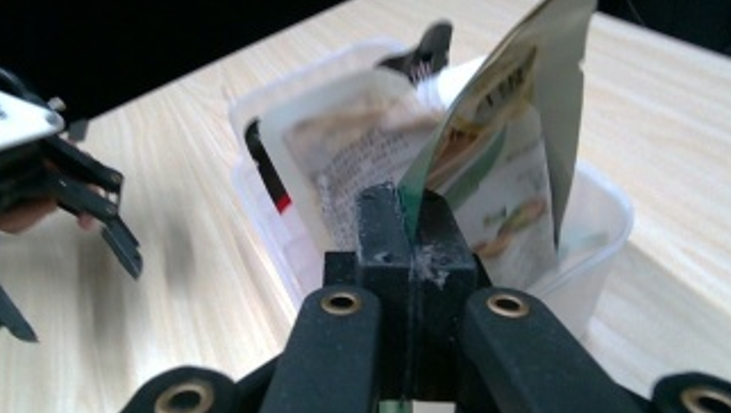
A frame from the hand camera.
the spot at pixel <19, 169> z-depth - 0.295 meters
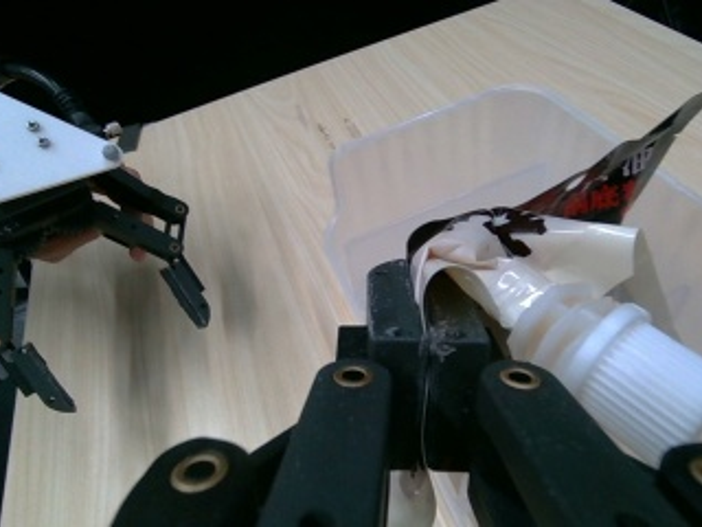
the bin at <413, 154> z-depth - 0.276 meters
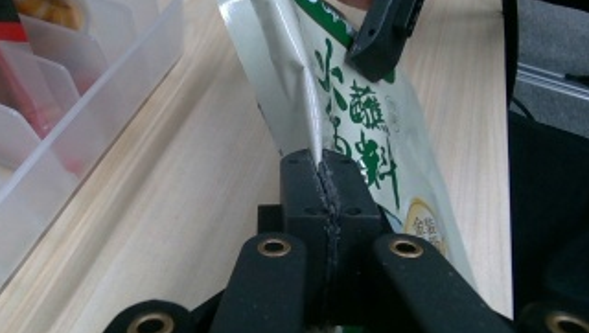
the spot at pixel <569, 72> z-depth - 1.285 meters
